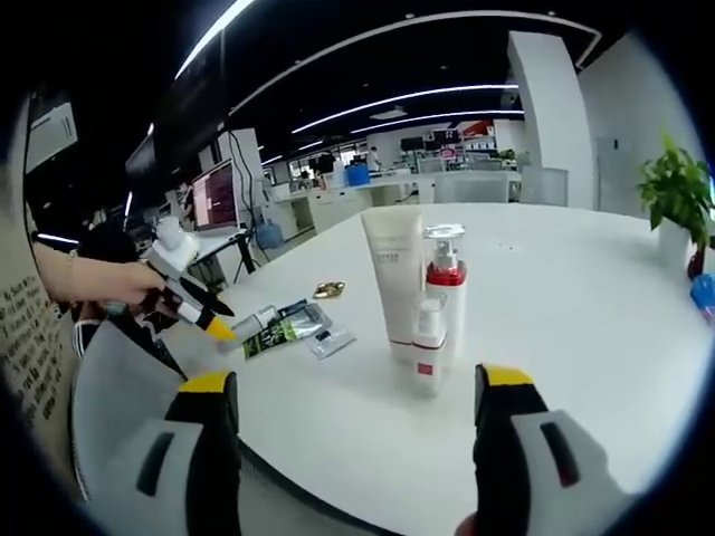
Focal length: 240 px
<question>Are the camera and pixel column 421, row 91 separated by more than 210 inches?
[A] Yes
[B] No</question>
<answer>[B] No</answer>
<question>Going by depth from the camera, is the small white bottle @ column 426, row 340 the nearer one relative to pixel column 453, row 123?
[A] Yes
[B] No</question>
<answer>[A] Yes</answer>
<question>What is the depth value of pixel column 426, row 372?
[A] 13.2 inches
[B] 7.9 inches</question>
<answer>[B] 7.9 inches</answer>
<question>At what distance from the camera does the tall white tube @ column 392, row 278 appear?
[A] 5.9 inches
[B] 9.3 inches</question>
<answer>[B] 9.3 inches</answer>
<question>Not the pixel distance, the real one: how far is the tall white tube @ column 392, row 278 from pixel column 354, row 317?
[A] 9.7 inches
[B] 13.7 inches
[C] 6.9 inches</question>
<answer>[C] 6.9 inches</answer>
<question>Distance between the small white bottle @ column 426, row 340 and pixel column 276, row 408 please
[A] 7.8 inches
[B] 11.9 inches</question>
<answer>[A] 7.8 inches</answer>
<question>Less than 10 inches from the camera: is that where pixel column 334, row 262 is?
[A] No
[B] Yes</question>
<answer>[A] No</answer>
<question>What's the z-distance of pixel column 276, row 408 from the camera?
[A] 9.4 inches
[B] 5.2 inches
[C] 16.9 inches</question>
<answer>[A] 9.4 inches</answer>
